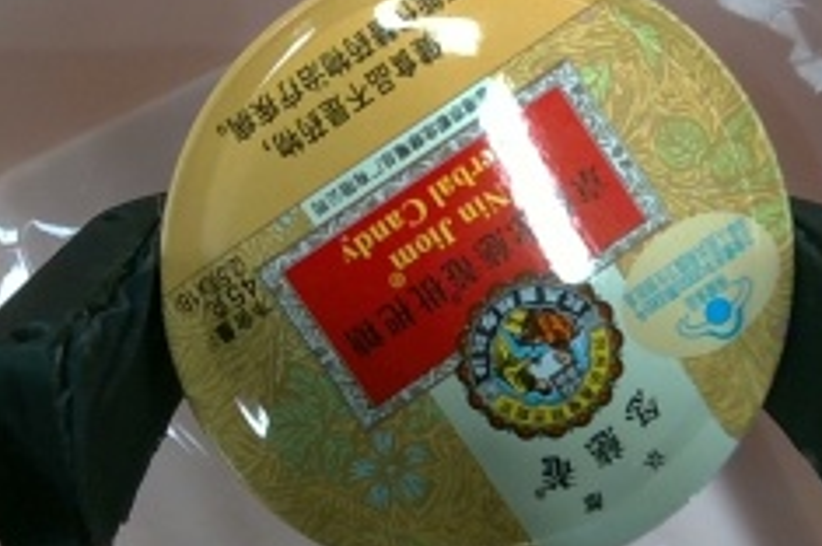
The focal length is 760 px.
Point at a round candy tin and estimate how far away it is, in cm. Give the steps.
Location: (477, 232)
Edges: (166, 266), (788, 266)
Size in the image = 788 − 166 = 622 px
Physical size ≈ 6.5 cm
Distance from the camera = focal length × physical size / size in the image = 760 × 6.5 / 622 = 7.9 cm
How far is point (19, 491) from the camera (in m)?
0.065
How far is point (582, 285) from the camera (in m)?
0.078
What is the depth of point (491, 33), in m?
0.078
